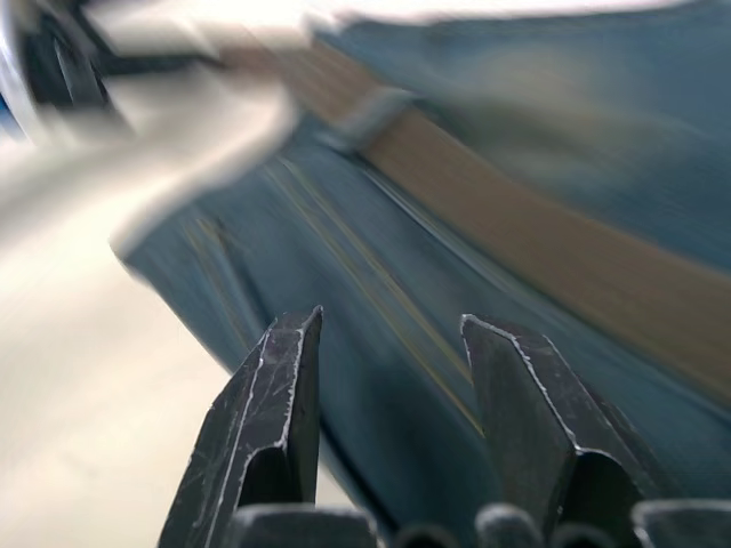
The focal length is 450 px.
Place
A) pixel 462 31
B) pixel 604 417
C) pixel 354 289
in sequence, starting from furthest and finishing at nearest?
pixel 462 31
pixel 354 289
pixel 604 417

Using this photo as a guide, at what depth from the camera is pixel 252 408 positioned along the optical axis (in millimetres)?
64

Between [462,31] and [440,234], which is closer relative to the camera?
[440,234]

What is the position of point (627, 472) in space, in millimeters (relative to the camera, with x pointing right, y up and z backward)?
(34, -26, -57)

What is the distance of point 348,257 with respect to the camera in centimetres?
14.1

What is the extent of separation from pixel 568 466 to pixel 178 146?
249 mm

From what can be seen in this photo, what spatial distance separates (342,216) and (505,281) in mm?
58

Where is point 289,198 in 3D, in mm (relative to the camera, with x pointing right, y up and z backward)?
(-27, 27, -162)

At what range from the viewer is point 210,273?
0.14m

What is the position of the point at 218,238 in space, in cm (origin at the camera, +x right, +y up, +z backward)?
(-5.1, 1.2, -15.6)

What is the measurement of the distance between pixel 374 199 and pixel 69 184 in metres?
0.19

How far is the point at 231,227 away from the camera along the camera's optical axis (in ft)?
0.52

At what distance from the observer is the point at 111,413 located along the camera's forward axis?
153mm

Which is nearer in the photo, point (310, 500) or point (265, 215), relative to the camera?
point (310, 500)

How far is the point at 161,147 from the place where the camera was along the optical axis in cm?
24.9

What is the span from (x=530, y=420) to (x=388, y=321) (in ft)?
0.20

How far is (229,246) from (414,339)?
73 mm

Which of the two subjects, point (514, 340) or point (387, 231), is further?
point (387, 231)

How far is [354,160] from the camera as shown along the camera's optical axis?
16.9cm

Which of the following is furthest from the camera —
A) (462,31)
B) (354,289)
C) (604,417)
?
(462,31)

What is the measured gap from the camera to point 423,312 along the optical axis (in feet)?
0.42

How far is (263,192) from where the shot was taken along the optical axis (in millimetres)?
167

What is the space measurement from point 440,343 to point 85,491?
0.399ft
